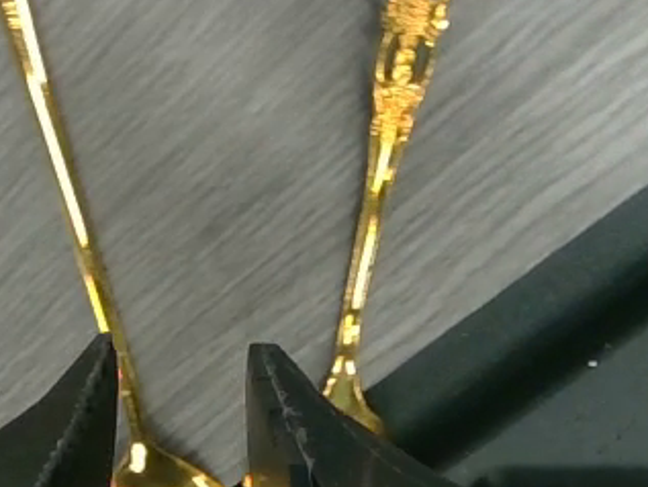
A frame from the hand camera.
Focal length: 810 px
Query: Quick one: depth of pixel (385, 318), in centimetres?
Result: Around 18.6 cm.
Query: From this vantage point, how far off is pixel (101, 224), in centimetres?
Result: Around 18.4 cm.
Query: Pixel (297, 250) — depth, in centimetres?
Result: Looks like 18.3 cm.
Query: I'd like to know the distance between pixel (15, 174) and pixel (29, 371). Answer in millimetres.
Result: They're about 50 mm apart.
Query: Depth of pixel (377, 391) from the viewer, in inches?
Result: I'd say 7.6 in.
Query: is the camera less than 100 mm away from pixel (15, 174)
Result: No
